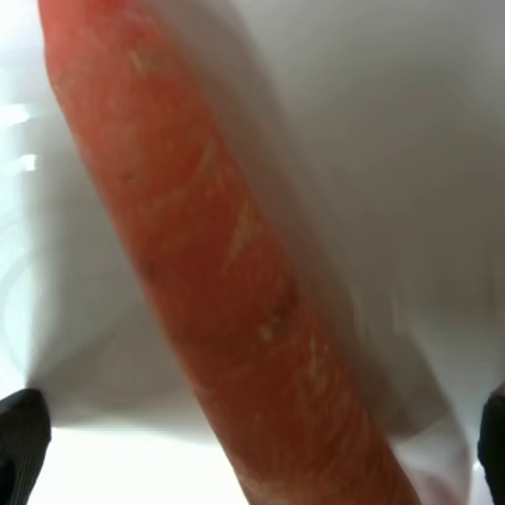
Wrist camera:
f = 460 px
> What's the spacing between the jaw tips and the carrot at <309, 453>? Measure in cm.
1.7 cm
